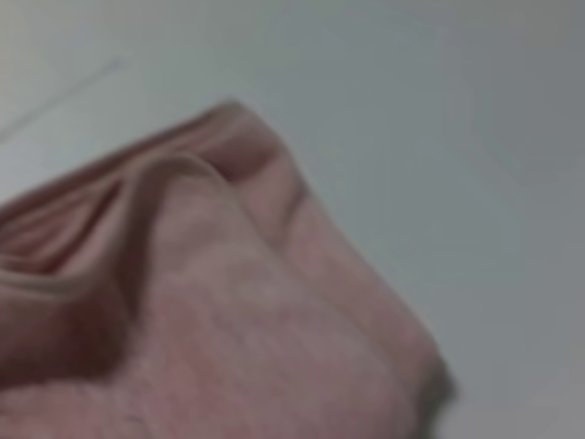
Of the point at (227, 383) and the point at (339, 159), the more remote from the camera is the point at (339, 159).
From the viewpoint of this photo, the point at (290, 65) is 49.1 cm away.
The range from the camera to the point at (267, 234) is 40.1 cm.
The depth of the point at (474, 62) is 50.0 cm.
In camera coordinates, the point at (47, 16) has a depth of 49.7 cm.
The direct distance between the point at (339, 26) and the point at (267, 234) works out to 16.6 cm.
The point at (339, 26) sits 50.7 cm from the camera.
Going straight from the point at (47, 16) to the point at (290, 65) covers 14.6 cm.
